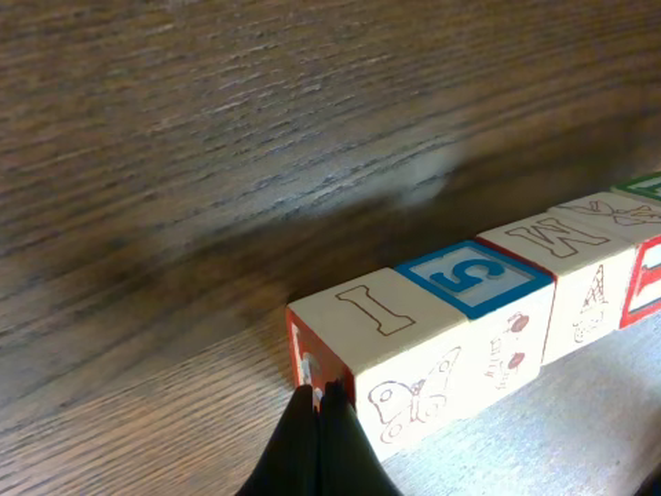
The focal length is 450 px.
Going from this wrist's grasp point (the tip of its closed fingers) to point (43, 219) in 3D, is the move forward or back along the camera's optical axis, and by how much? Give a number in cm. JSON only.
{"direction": "back", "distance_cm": 2.1}

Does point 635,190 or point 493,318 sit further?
point 635,190

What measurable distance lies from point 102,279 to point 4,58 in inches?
1.53

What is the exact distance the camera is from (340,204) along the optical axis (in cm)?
10.6

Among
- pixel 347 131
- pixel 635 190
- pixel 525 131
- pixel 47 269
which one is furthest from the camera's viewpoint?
pixel 635 190

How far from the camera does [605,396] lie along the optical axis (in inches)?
9.50

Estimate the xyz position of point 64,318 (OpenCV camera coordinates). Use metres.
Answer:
(-0.050, 0.013, 0.082)

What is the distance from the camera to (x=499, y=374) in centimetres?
10.9

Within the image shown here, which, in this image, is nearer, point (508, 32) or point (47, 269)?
point (47, 269)

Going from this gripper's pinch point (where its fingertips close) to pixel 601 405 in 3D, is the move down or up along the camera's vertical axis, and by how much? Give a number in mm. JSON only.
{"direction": "down", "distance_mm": 52}

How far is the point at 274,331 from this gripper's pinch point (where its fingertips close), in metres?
0.022

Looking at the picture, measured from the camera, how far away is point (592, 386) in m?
0.227

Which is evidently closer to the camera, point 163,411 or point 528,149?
point 163,411

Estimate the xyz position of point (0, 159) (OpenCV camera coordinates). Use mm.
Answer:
(-52, -14, 69)

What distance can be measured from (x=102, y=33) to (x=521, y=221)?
0.121m

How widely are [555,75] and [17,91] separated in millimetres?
132

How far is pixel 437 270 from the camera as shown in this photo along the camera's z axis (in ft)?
0.383

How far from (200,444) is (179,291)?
0.140 ft

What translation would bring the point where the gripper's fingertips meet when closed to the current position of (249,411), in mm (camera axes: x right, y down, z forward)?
(-18, 8, 18)

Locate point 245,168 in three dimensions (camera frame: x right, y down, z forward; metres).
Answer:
(-0.017, -0.016, 0.090)

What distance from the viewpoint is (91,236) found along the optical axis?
79 millimetres

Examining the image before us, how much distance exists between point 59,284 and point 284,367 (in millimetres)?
56

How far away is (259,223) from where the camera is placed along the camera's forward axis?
96 mm

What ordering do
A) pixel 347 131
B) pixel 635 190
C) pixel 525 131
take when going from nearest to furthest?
pixel 347 131
pixel 525 131
pixel 635 190

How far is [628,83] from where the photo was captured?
15.0cm

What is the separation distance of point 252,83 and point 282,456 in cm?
6.6

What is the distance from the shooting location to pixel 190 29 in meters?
0.076
